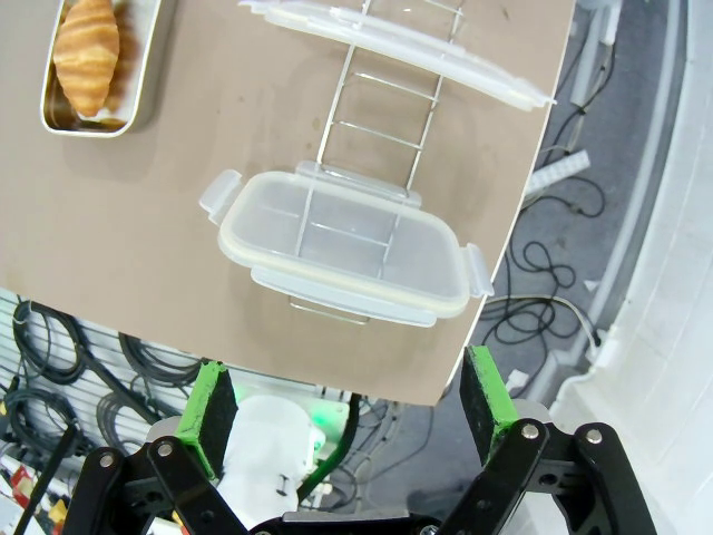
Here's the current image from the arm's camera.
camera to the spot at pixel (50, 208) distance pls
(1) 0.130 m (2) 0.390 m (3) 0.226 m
2
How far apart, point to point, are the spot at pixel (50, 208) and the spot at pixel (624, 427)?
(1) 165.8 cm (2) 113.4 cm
1
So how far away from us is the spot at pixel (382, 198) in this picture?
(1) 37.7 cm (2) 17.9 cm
1
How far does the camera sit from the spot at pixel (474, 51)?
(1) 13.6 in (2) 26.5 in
1
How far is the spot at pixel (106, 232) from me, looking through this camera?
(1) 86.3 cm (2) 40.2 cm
2
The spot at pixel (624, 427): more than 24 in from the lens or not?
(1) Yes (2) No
1
